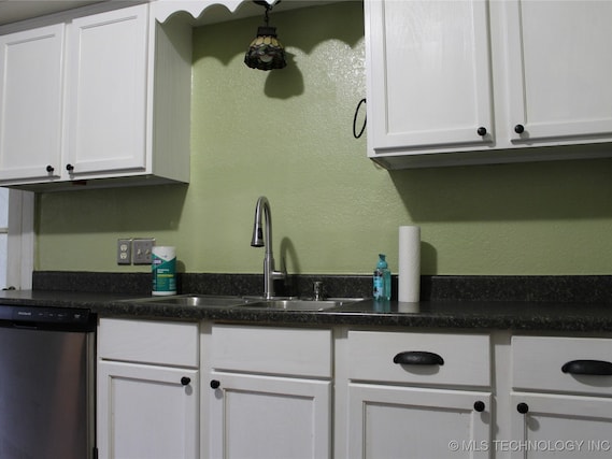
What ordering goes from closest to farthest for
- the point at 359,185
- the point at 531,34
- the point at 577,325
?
the point at 577,325, the point at 531,34, the point at 359,185

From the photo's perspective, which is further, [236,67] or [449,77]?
[236,67]

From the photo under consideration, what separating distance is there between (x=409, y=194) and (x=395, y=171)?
4.2 inches

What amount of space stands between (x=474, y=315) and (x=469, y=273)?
21.9 inches

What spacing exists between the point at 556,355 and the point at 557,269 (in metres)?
0.58

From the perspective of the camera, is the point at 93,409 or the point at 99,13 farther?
the point at 99,13

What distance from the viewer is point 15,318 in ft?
6.14

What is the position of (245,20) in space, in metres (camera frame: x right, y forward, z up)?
(-0.28, 2.28, 0.95)

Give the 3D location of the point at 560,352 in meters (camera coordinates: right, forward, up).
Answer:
(0.67, 1.31, -0.32)

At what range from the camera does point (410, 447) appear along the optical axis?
139 cm

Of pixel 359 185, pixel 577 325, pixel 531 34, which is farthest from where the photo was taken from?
pixel 359 185

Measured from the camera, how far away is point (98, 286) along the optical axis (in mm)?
2445

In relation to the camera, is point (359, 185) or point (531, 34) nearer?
point (531, 34)

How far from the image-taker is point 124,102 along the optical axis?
2123mm

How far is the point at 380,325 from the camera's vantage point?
4.69ft

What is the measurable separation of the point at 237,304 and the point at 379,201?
696mm

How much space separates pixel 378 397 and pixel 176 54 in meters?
1.72

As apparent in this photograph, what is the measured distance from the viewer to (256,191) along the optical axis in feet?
7.25

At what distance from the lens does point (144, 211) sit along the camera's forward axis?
2407 mm

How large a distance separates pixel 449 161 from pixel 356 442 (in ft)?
3.48

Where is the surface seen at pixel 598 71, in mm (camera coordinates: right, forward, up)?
(891, 1531, 481)

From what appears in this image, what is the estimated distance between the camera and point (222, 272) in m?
2.24

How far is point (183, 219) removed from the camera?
2329mm
